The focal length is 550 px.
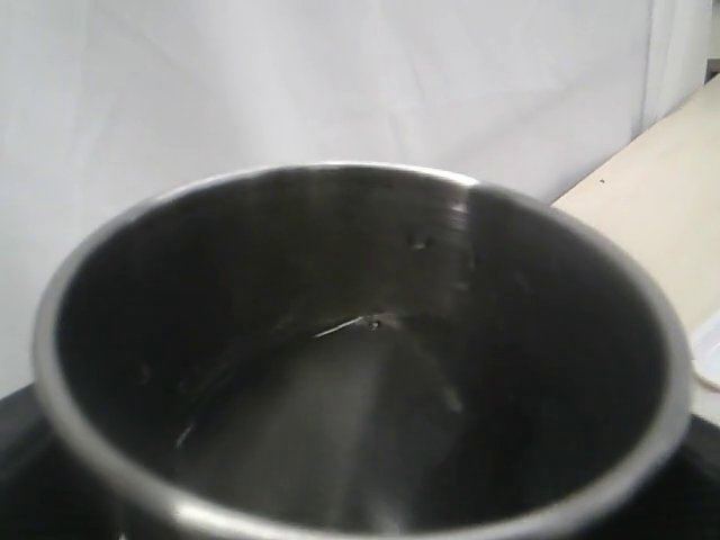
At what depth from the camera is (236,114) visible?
0.362 m

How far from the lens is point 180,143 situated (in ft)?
1.126

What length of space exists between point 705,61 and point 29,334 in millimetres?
916

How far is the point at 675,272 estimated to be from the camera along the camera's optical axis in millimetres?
469

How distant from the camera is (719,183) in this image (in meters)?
0.579

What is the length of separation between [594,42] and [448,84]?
24.1 cm

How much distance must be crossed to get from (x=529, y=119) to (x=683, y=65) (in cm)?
36.6

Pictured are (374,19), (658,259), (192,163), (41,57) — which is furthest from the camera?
(658,259)

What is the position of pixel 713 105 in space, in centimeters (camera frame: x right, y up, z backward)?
(48.7, 19.2, -76.6)

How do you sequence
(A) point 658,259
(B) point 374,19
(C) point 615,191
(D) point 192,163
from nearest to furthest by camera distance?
1. (D) point 192,163
2. (B) point 374,19
3. (A) point 658,259
4. (C) point 615,191

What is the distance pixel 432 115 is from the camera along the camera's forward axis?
47.3 centimetres

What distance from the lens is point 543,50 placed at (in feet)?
1.818

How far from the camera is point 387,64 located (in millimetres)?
429

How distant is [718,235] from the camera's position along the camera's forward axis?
50.1 cm

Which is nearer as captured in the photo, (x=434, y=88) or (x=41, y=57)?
(x=41, y=57)

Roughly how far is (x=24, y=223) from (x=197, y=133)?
110 millimetres

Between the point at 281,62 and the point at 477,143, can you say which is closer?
the point at 281,62

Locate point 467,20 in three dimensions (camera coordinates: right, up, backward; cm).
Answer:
(9.3, 19.1, -47.5)

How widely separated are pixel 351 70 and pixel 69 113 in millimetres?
193

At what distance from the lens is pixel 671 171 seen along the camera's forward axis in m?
0.627

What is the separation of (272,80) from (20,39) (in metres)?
0.144

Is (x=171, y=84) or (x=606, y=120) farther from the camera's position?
(x=606, y=120)

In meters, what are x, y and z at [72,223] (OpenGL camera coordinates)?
(-0.158, 0.012, -0.309)
